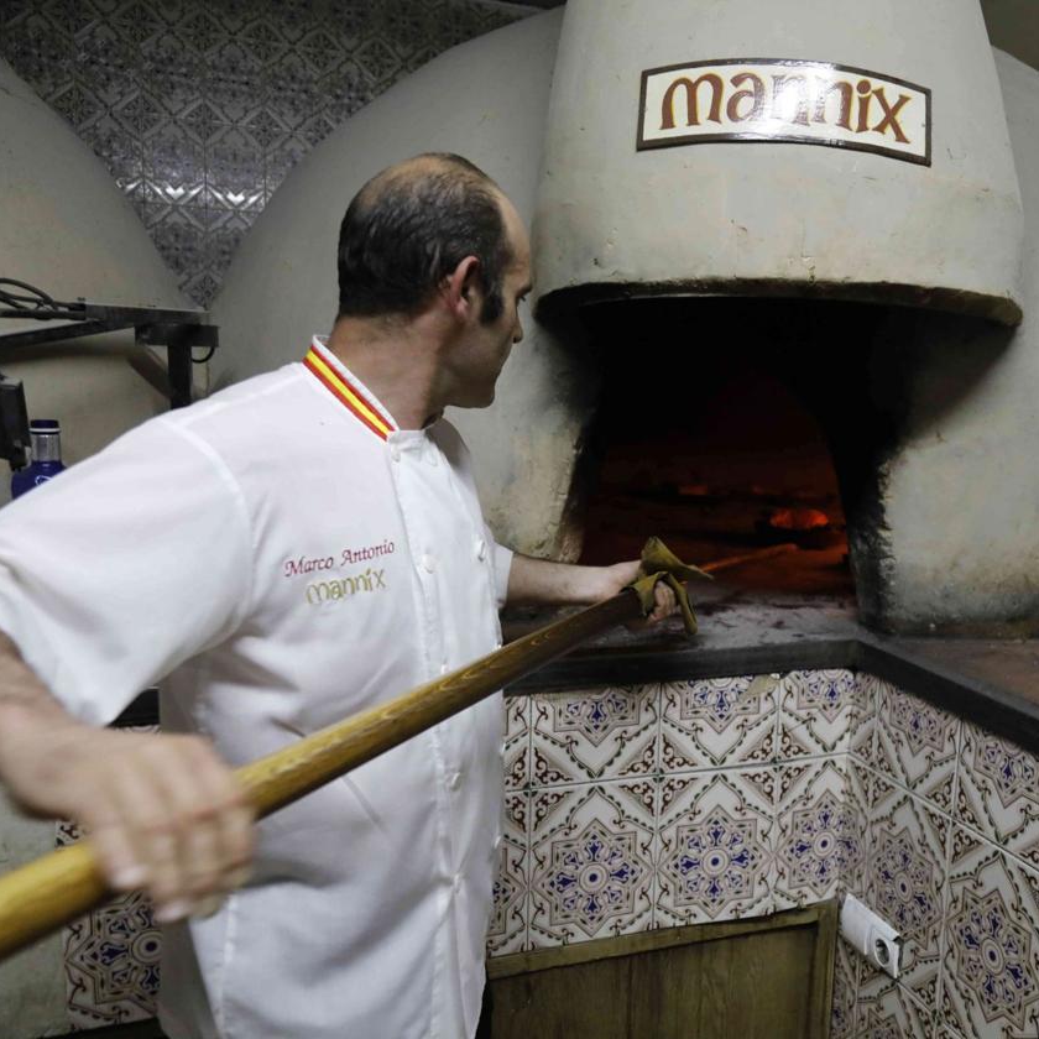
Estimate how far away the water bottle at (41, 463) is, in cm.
177.1
